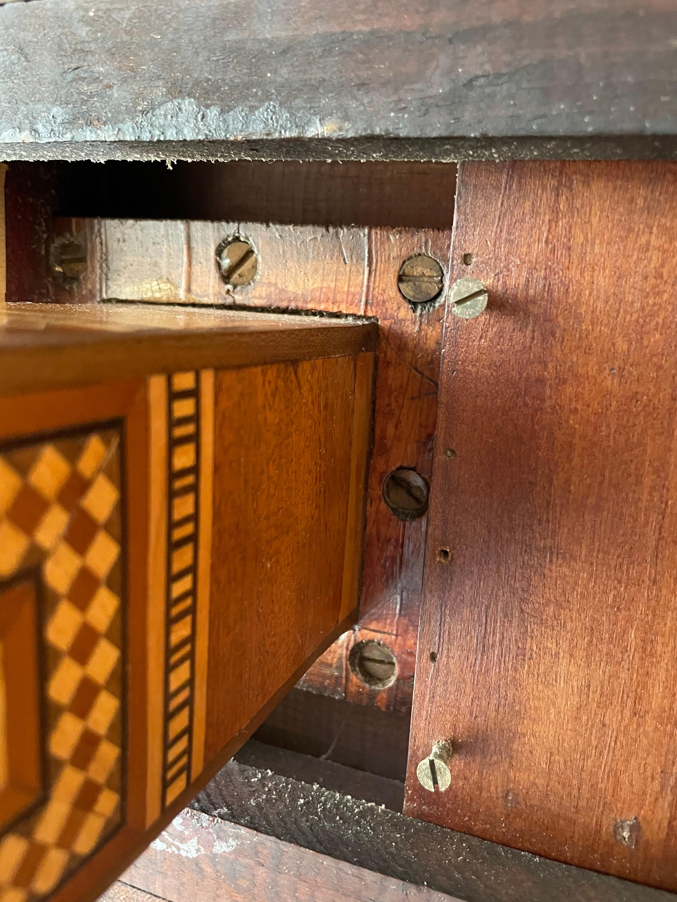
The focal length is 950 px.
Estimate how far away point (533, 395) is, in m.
0.152
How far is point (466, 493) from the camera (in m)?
0.158
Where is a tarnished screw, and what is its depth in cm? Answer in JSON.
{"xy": [405, 493], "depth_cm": 17.5}
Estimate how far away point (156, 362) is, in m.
0.112
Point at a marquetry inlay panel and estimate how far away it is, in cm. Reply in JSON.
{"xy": [182, 581], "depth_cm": 11.9}
